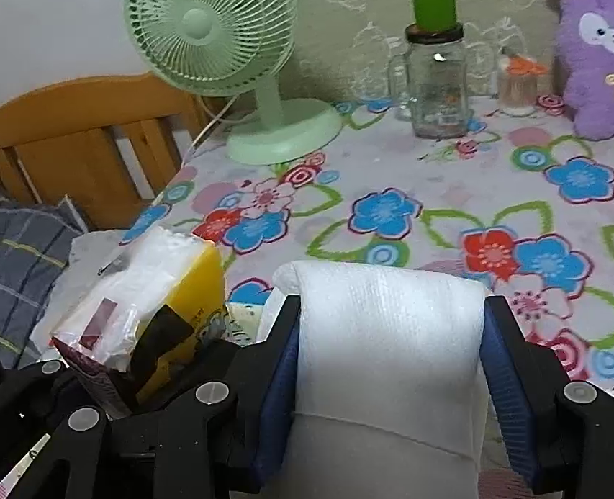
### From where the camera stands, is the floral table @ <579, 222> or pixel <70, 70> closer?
floral table @ <579, 222>

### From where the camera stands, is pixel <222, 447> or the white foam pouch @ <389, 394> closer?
pixel <222, 447>

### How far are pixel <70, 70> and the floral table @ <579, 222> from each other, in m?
0.945

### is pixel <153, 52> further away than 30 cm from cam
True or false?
true

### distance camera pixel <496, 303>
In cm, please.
10.9

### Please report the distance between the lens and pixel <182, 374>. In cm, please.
11.5

